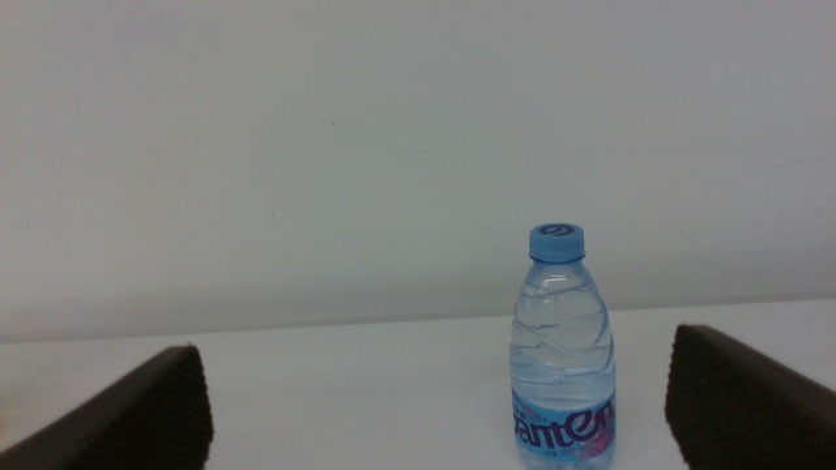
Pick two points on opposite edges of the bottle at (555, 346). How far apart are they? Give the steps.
Physical span ≈ 5.9 cm
Endpoints: (511, 346), (613, 346)
Span in the image = 613 − 511 = 102 px
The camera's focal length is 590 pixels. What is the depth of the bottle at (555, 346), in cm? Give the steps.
Depth = focal length × physical span ÷ span in the image = 590 × 5.9 ÷ 102 = 34.1 cm
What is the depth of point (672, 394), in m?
0.119
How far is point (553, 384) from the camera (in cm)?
34.7
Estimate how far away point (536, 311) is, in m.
0.343
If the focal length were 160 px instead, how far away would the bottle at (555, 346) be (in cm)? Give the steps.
Depth = focal length × physical span ÷ span in the image = 160 × 5.9 ÷ 102 = 9.3 cm
